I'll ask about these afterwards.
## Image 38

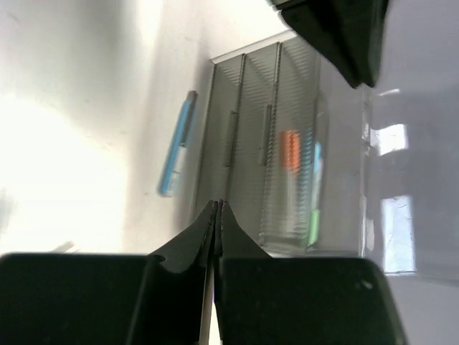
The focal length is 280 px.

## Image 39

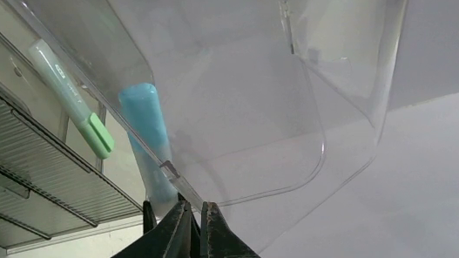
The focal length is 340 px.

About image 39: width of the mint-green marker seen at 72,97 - 19 mm
